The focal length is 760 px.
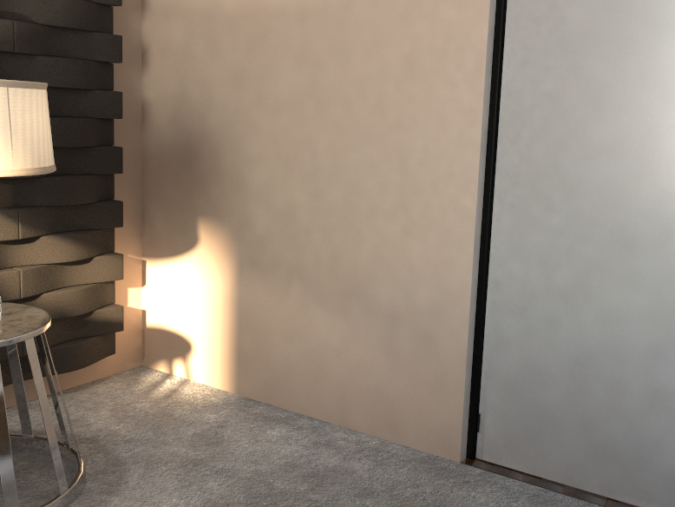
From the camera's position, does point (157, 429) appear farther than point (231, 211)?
No

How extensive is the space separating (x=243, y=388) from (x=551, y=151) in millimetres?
1488

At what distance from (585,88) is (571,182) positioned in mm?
268

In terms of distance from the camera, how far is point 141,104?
3089 millimetres

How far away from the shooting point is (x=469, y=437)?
2.42 m

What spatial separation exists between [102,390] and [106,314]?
0.92 feet

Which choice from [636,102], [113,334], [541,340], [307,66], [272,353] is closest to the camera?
[636,102]

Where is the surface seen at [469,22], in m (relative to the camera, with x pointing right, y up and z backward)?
(0.39, 0.68, -2.19)

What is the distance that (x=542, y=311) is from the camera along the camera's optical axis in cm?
223

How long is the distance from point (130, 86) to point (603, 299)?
195cm

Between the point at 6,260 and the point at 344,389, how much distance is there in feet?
3.88

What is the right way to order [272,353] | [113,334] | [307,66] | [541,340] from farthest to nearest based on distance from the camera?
1. [113,334]
2. [272,353]
3. [307,66]
4. [541,340]

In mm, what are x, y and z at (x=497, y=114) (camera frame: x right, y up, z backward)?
(474, 415, -2224)

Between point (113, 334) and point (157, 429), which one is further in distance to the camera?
point (113, 334)

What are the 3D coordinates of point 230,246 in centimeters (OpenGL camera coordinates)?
(-39, 3, -290)

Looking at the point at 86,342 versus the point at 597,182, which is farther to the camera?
the point at 86,342

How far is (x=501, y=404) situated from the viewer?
2.35 meters

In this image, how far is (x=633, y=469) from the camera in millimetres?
2114

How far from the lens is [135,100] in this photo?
3.07 metres

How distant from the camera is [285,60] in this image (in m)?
2.63

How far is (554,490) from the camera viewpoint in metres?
2.23

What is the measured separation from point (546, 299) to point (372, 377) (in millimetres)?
677

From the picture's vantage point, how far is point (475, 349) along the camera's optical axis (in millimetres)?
2370
